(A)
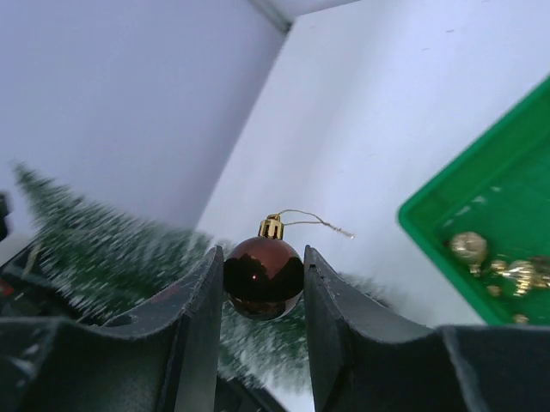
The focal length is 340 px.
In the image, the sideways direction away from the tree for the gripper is right.
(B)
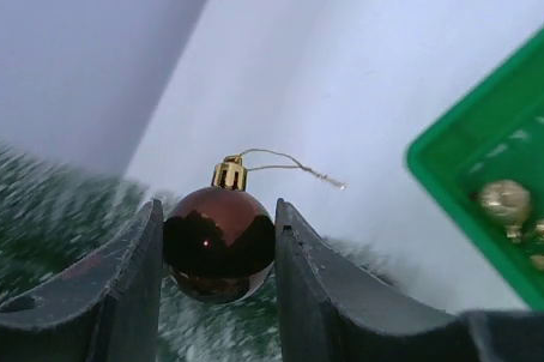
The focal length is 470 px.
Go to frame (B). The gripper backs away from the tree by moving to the right.
